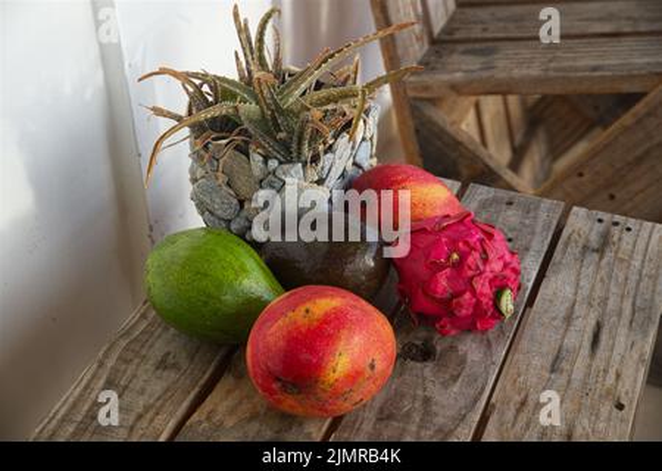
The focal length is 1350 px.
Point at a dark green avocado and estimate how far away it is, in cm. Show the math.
Location: (328, 264)
Edges: (262, 258), (387, 270)
Apparent span = sqrt((387 - 262)**2 + (270 - 258)**2) = 126 px
True span ~ 10.1 cm
Distance = focal length * true span / apparent span = 1350 * 10.1 / 126 = 108.2 cm
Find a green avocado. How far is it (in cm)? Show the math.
Location: (209, 284)
Edges: (147, 261), (265, 306)
Apparent span = sqrt((265 - 147)**2 + (306 - 261)**2) = 126 px
True span ~ 9.9 cm
Distance = focal length * true span / apparent span = 1350 * 9.9 / 126 = 106.1 cm
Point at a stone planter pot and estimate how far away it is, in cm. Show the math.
Location: (262, 171)
Edges: (191, 197), (375, 146)
Apparent span = sqrt((375 - 191)**2 + (197 - 146)**2) = 191 px
True span ~ 16.1 cm
Distance = focal length * true span / apparent span = 1350 * 16.1 / 191 = 113.8 cm
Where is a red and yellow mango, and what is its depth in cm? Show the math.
Location: (319, 352)
Edges: (246, 359), (394, 343)
Apparent span = sqrt((394 - 246)**2 + (359 - 343)**2) = 149 px
True span ~ 11.0 cm
Distance = focal length * true span / apparent span = 1350 * 11.0 / 149 = 99.7 cm
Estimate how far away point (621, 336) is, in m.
1.113
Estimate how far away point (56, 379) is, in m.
1.255
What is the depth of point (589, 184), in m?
1.492
